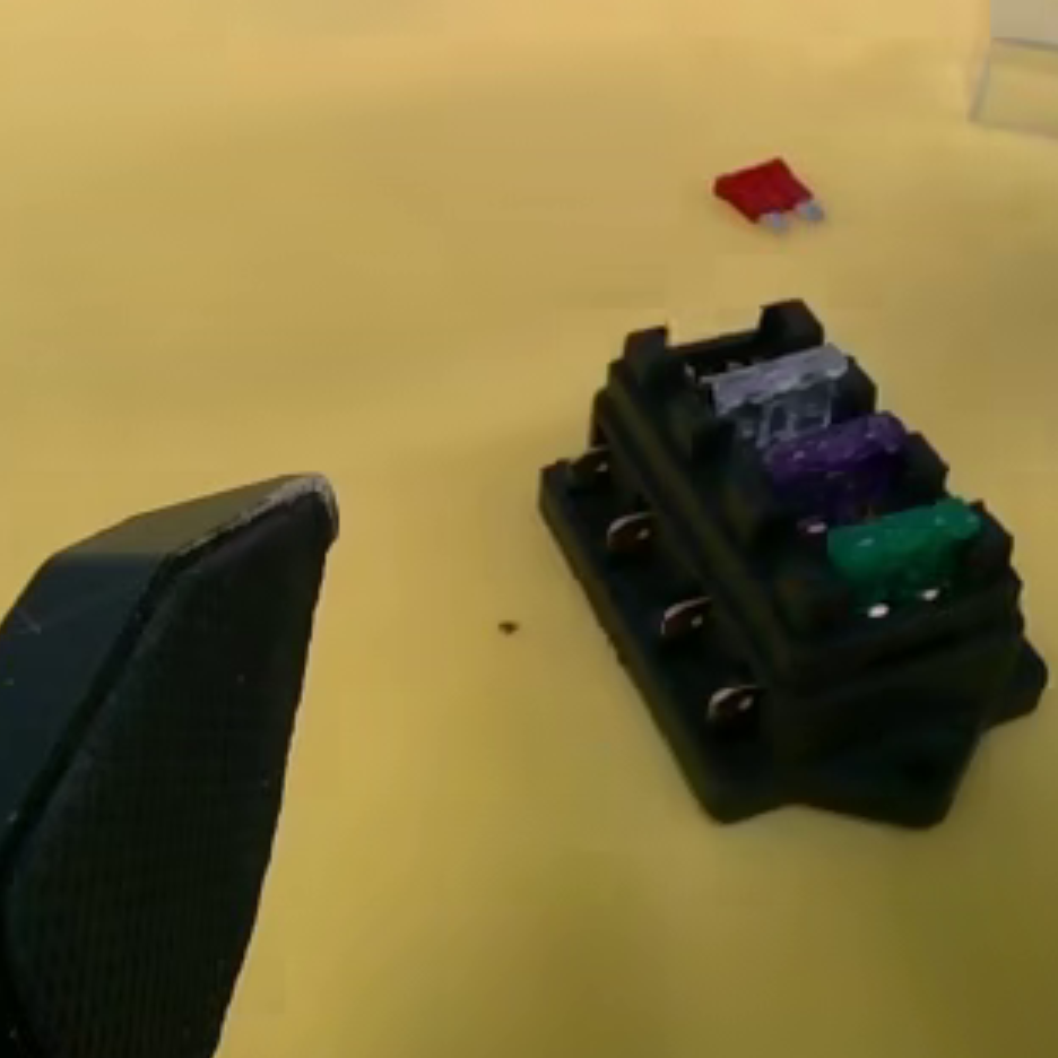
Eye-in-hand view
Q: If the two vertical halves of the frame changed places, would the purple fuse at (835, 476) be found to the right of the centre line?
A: no
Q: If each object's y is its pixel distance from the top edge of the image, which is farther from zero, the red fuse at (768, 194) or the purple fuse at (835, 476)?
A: the purple fuse
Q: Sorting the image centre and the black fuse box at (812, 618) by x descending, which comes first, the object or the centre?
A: the object
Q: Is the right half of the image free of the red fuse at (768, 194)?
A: no
